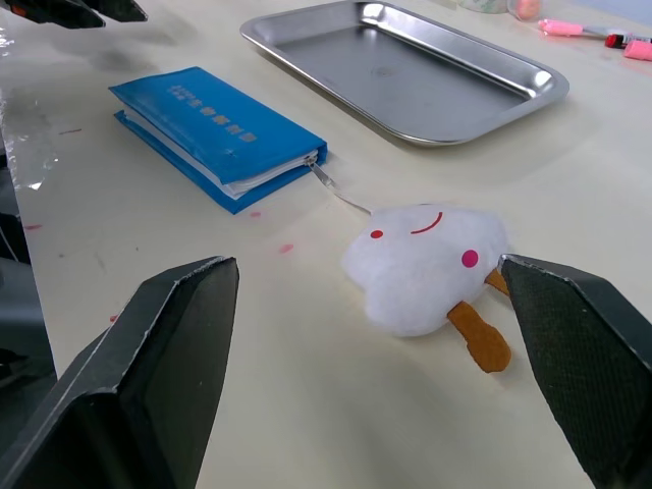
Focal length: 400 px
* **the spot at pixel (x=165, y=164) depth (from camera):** 29cm
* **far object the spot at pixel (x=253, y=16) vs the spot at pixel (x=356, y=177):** The spot at pixel (x=253, y=16)
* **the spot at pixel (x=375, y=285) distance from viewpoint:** 18cm
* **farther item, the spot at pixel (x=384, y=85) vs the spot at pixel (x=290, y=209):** The spot at pixel (x=384, y=85)
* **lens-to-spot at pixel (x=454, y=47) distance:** 44cm
